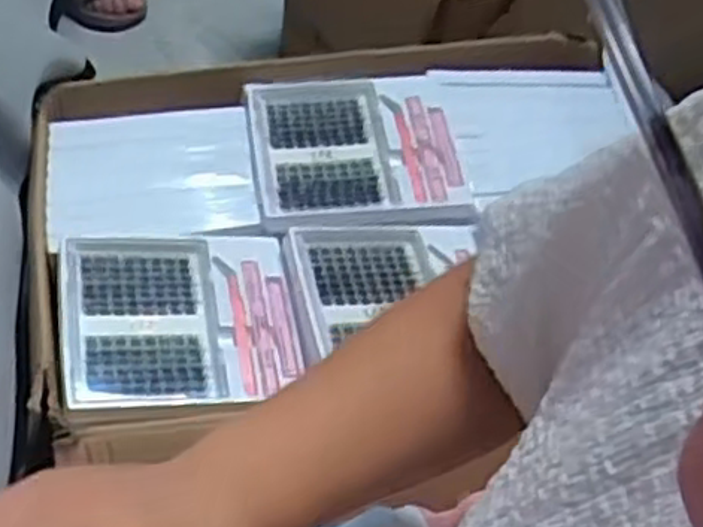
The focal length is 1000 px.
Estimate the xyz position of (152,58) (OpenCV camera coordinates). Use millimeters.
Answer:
(-281, -289, 1396)

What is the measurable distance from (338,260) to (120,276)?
0.565ft

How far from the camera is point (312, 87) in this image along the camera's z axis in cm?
89.5

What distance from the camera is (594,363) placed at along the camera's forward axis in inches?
12.86

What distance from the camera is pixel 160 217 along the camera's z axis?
807mm

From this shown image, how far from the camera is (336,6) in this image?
46.73 inches

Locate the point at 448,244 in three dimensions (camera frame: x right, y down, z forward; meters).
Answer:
(0.080, -0.016, 0.825)

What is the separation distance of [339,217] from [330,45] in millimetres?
456

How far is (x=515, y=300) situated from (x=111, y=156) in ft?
1.73

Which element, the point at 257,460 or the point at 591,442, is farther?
the point at 257,460

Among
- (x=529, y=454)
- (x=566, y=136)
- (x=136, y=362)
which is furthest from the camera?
(x=566, y=136)

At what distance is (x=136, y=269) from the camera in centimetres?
77.5

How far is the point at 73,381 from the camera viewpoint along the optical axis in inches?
27.19

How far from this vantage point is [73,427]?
67.0 cm

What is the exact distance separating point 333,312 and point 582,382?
0.45m

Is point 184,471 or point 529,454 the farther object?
point 184,471

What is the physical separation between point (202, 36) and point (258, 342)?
0.79m

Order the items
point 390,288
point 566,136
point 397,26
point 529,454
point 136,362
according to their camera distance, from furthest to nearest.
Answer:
point 397,26
point 566,136
point 390,288
point 136,362
point 529,454

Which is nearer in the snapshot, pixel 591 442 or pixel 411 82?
pixel 591 442

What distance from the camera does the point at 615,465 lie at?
293 millimetres

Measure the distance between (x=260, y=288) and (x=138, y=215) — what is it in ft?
0.39

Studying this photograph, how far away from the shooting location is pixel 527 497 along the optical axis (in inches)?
12.60

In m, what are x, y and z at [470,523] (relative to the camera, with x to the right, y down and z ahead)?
(0.041, 0.089, 0.344)
